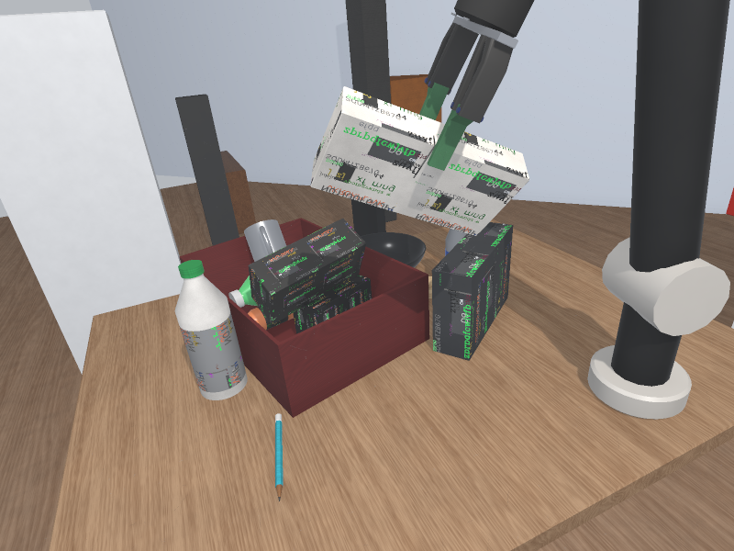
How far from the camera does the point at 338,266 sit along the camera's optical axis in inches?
27.94

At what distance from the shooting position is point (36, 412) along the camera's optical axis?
1808 millimetres

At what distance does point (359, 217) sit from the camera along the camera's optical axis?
2418 mm

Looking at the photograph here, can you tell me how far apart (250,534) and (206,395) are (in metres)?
0.24

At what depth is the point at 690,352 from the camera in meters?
0.67

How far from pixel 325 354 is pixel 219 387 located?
0.17 metres

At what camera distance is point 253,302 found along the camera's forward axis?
766 mm

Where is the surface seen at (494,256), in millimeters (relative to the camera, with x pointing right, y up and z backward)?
(197, 29, -708)

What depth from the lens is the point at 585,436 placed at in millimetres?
550

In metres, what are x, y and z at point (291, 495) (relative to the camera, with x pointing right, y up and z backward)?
(-0.085, -0.246, -0.510)

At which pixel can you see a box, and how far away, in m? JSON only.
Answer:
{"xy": [398, 171], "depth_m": 0.418}

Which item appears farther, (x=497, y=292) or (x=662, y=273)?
(x=497, y=292)

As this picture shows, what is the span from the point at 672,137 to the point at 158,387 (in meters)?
0.73

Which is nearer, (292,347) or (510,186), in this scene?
(510,186)

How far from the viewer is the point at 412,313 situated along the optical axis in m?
0.70

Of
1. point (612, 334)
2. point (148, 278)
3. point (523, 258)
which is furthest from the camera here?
point (148, 278)

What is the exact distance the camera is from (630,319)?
0.55m

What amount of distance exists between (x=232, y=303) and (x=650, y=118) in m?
0.55

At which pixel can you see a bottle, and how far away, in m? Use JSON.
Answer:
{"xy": [209, 334], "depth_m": 0.610}
